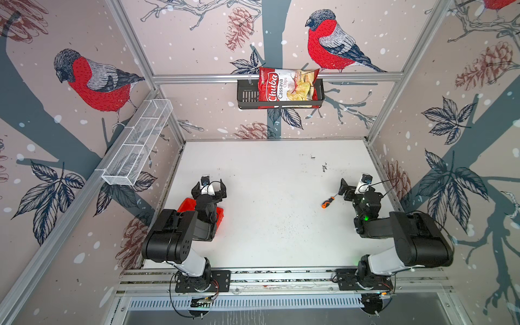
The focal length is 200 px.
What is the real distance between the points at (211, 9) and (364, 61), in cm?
70.2
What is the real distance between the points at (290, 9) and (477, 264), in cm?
111.7
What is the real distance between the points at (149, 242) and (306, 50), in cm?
91.9
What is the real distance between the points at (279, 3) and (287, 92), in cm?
33.3
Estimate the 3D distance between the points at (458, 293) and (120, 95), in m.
1.49
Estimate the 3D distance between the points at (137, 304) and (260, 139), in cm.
95.8
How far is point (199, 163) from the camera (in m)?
1.11
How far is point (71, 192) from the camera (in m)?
0.58
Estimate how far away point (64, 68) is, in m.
0.56
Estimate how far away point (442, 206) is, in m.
0.76
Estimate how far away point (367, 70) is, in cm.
94.2
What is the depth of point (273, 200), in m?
0.96
